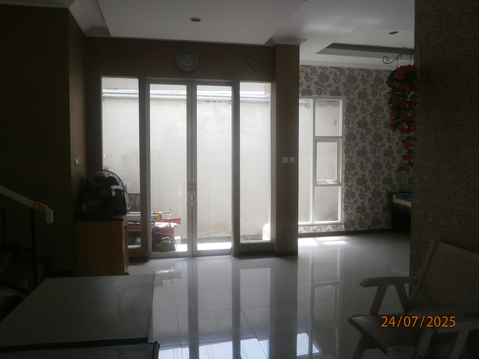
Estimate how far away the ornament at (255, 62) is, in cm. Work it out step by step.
Edges: (250, 56), (259, 66)
Real size ≈ 19.7 cm
Size in the image = √((259 − 250)² + (66 − 56)²) = 13 px
Focal length ≈ 360 px
Distance from the camera = focal length × real size ÷ size in the image = 360 × 19.7 ÷ 13 = 545.5 cm
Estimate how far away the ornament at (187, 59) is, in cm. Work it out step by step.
Edges: (187, 48), (187, 71)
Real size ≈ 31.7 cm
Size in the image = 71 − 48 = 23 px
Distance from the camera = focal length × real size ÷ size in the image = 360 × 31.7 ÷ 23 = 496.2 cm
